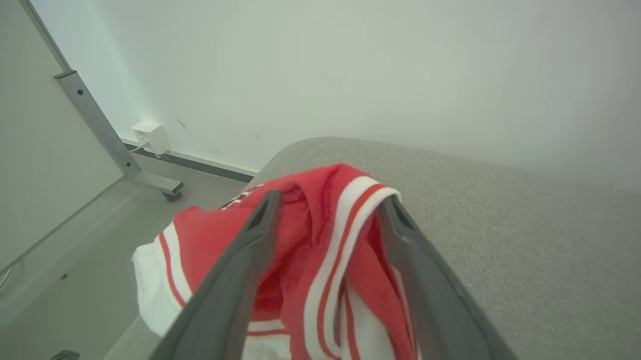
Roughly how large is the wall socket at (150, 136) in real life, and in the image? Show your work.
True size ≈ 11.0 cm
Opposite edges: (144, 120), (159, 155)
Size in the image = sqrt((159 - 144)^2 + (155 - 120)^2) = 38 px
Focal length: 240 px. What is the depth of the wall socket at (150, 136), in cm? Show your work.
Depth = focal length * true size / size in the image = 240 * 11.0 / 38 = 69.5 cm
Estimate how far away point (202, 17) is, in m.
0.46
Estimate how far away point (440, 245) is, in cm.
19.2
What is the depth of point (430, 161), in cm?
28.4
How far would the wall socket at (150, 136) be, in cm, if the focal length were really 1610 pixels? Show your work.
Depth = focal length * true size / size in the image = 1610 * 11.0 / 38 = 466.1 cm
